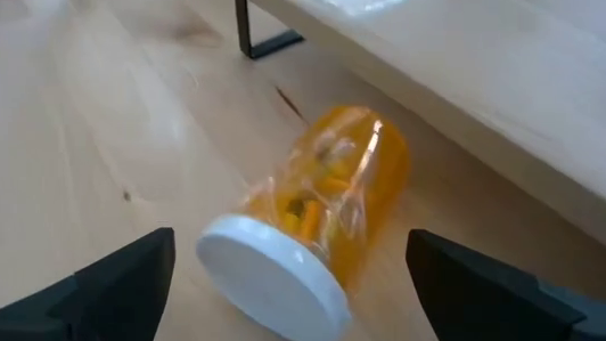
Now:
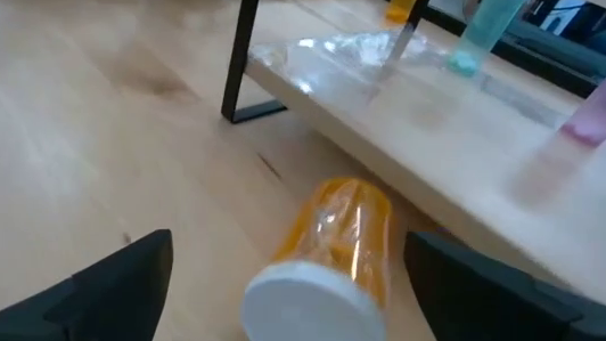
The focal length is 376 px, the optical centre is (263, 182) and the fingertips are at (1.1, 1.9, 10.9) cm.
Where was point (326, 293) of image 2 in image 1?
[270, 263]
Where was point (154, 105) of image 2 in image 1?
[173, 53]
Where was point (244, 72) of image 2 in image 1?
out of view
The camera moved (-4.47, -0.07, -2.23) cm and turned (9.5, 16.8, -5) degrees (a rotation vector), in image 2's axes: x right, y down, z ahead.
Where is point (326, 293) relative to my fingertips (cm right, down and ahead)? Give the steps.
In image 1: (270, 263)
Lens distortion: small
Corrected for the turn = (270, 263) rotated by (-9.5, -16.8, 5) degrees = (143, 332)
Disparity in x = 143 - 326 = -183 px
Pixels from centre = 143 - 263 = -120 px
Depth = (focal length · move right - pixels from centre · move ahead) / disparity = (376 · (-4.47) - (-120) · (-2.23)) / (-183) = (-1680.72 - 267.6) / (-183) = -1948.32 / (-183) = 10.6 cm
Right of the camera = (x - centre x) · depth / focal length = (326 - 263) · 10.6 / 376 = 1.8 cm
Down from the camera = (y - centre y) · depth / focal length = (293 - 182) · 10.6 / 376 = 3.1 cm
Offset = (right, down, depth) - fingertips = (1.8, 3.1, 10.6) - (1.1, 1.9, 10.9) = (0.7, 1.2, -0.3) cm
Between the fingers? maybe
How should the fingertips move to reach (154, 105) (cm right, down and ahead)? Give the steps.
In image 1: (173, 53)
Lens distortion: small
Corrected for the turn = (173, 53) rotated by (-9.5, -16.8, 5) degrees = (62, 96)
Disparity in x = 62 - 154 = -92 px
Pixels from centre = 62 - 263 = -201 px
Depth = (focal length · move right - pixels from centre · move ahead) / disparity = (376 · (-4.47) - (-201) · (-2.23)) / (-92) = (-1680.72 - 448.23) / (-92) = -2128.95 / (-92) = 23.1 cm
Right of the camera = (x - centre x) · depth / focal length = (154 - 263) · 23.1 / 376 = -6.7 cm
Down from the camera = (y - centre y) · depth / focal length = (105 - 182) · 23.1 / 376 = -4.7 cm
Offset = (right, down, depth) - fingertips = (-6.7, -4.7, 23.1) - (1.1, 1.9, 10.9) = (-7.8, -6.6, 12.2) cm
Between the fingers? no
